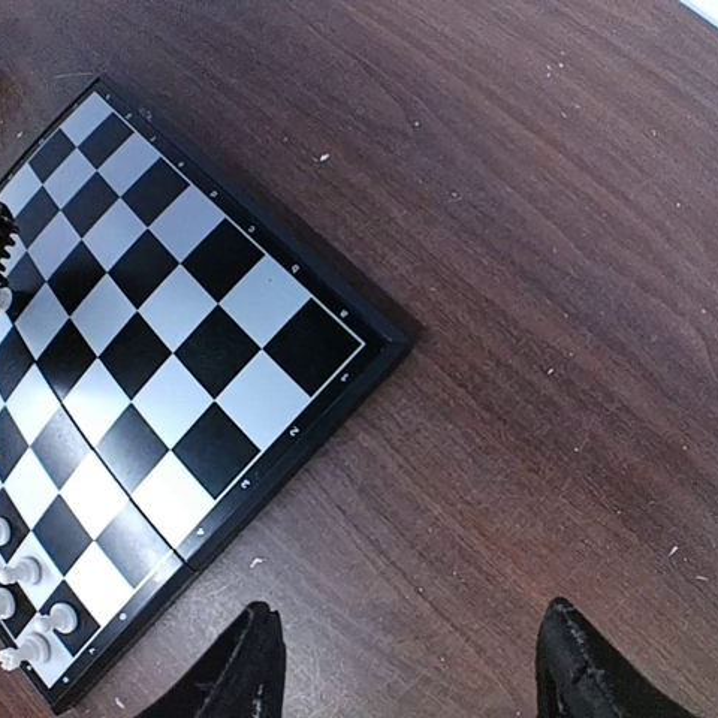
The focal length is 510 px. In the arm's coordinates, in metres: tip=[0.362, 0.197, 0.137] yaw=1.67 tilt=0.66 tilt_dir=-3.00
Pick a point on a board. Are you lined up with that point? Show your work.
Board: at (177, 352)
Spot straight below the gripper: (418, 548)
Error right in the picture: about -0.109 m
Error up in the picture: about 0.087 m
Picture right, in the arm's axes = (cos(yaw), sin(yaw)) = (cos(1.67), sin(1.67)) = (-0.099, 0.995)
Picture up, in the arm's axes = (-sin(yaw), cos(yaw)) = (-0.995, -0.099)
Move = error right * picture right + error up * picture up = -0.109 * (-0.099, 0.995) + 0.087 * (-0.995, -0.099) = (-0.076, -0.117) m
Goal = tip + move = (0.362, 0.197) + (-0.076, -0.117) = (0.286, 0.080) m
Distance to move = sqrt((-0.076)^2 + (-0.117)^2) = 0.140 m
Lined up (within 0.02 m)? 0.140 >= 0.02, so no
